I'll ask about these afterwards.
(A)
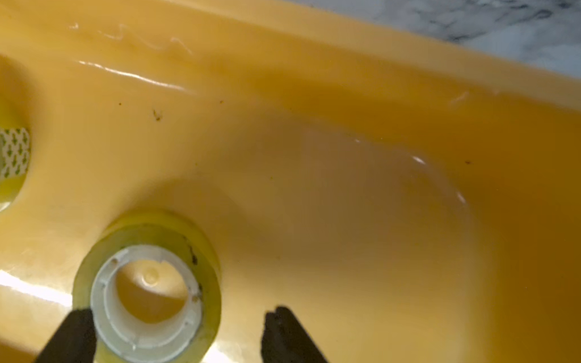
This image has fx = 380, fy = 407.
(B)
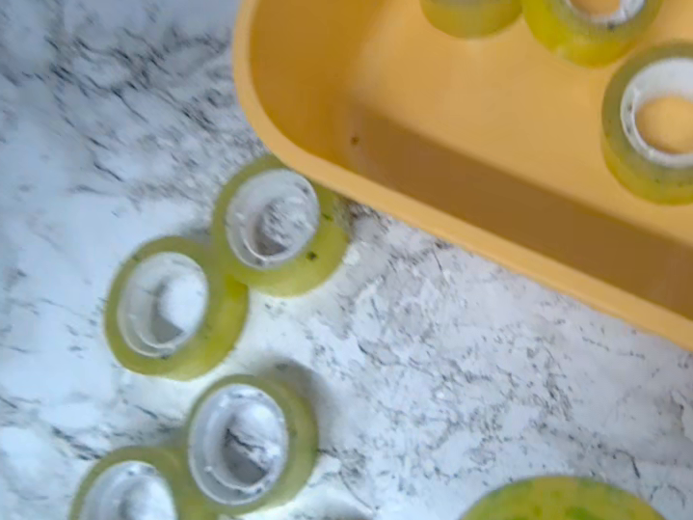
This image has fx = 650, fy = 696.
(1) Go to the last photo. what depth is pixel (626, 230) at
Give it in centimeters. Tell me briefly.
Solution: The camera sees pixel (626, 230) at a depth of 21.2cm.
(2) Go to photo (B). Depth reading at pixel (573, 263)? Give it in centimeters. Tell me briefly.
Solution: Pixel (573, 263) lies at roughly 21.6cm from the camera.
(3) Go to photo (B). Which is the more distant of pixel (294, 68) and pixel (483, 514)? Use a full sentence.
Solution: Of pixel (294, 68) and pixel (483, 514), the camera is farther from pixel (294, 68).
